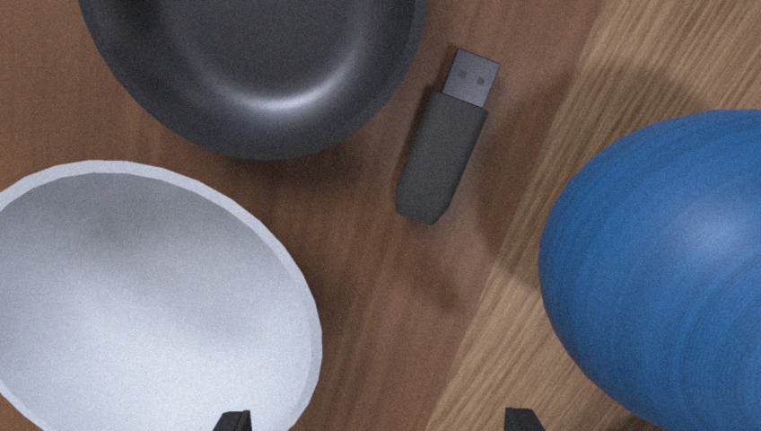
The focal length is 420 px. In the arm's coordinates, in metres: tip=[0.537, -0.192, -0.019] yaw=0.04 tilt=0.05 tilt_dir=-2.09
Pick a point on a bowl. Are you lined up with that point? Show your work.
Bowl: pixel (148, 304)
Going straight down, the gripper lands at: (381, 324)
Error right in the picture ~ -0.077 m
Error up in the picture ~ 0.009 m
Picture right, in the arm's axes = (cos(yaw), sin(yaw)) = (cos(0.04), sin(0.04)) = (0.999, 0.040)
Picture up, in the arm's axes = (-sin(yaw), cos(yaw)) = (-0.040, 0.999)
Move = error right * picture right + error up * picture up = -0.077 * (0.999, 0.040) + 0.009 * (-0.040, 0.999) = (-0.077, 0.006) m
Goal = tip + move = (0.537, -0.192) + (-0.077, 0.006) = (0.460, -0.186) m
Distance to move = sqrt((-0.077)**2 + 0.006**2) = 0.077 m
Lined up (within 0.02 m)? 0.077 >= 0.02, so no
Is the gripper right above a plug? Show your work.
Plug: pixel (445, 138)
Going straight down, the gripper lands at: (381, 324)
Error right in the picture ~ 0.018 m
Error up in the picture ~ 0.064 m
Picture right, in the arm's axes = (cos(yaw), sin(yaw)) = (cos(0.04), sin(0.04)) = (0.999, 0.040)
Picture up, in the arm's axes = (-sin(yaw), cos(yaw)) = (-0.040, 0.999)
Move = error right * picture right + error up * picture up = 0.018 * (0.999, 0.040) + 0.064 * (-0.040, 0.999) = (0.015, 0.065) m
Goal = tip + move = (0.537, -0.192) + (0.015, 0.065) = (0.552, -0.127) m
Distance to move = sqrt(0.015**2 + 0.065**2) = 0.067 m
Lined up (within 0.02 m)? 0.067 >= 0.02, so no
